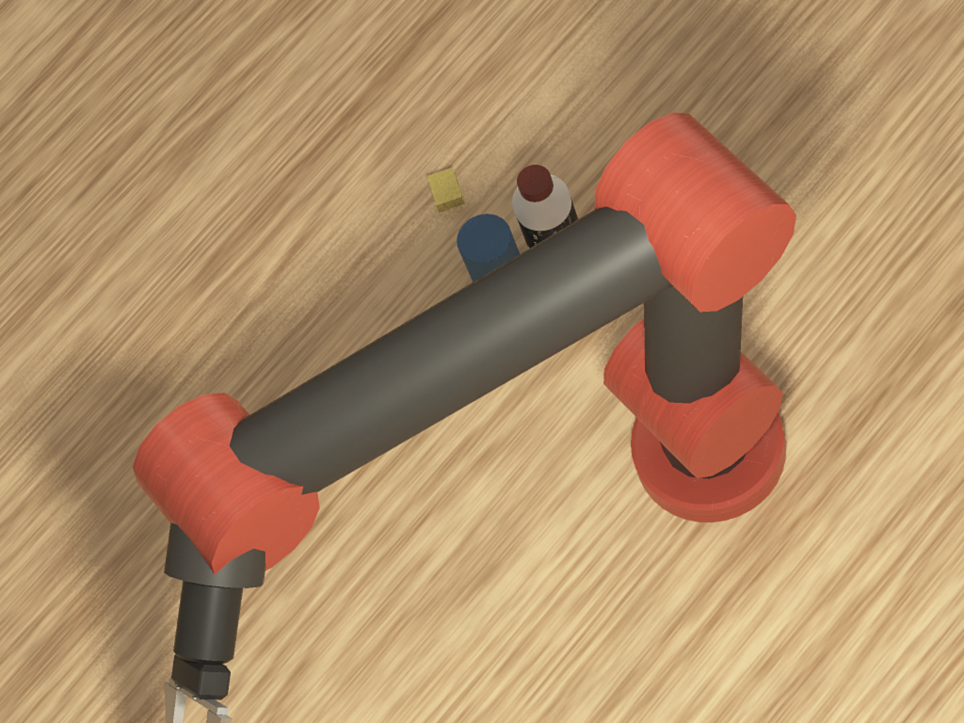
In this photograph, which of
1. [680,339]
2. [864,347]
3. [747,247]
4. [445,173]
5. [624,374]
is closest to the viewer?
[747,247]

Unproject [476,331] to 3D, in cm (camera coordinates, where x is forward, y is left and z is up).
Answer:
(165.3, 0.4, 2.1)

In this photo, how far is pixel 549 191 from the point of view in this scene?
6.540 feet

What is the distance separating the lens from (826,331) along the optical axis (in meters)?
2.00

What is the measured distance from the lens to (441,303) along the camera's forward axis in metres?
1.69

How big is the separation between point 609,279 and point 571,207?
40.7cm

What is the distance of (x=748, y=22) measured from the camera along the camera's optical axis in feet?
7.06

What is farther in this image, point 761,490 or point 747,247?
point 761,490

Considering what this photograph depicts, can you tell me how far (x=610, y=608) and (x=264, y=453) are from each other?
0.38 m

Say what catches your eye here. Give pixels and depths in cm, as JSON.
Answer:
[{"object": "block", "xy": [445, 189], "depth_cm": 212.2}]

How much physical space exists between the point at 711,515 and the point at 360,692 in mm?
330

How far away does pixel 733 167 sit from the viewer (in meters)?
1.61

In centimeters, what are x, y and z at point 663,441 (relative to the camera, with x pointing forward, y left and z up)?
(183.3, -14.4, -6.4)

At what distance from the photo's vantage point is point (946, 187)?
2.04 meters

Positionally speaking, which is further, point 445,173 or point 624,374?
point 445,173

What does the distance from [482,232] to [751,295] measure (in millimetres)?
243

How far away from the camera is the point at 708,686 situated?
6.176ft

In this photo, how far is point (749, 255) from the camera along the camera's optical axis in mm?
1625
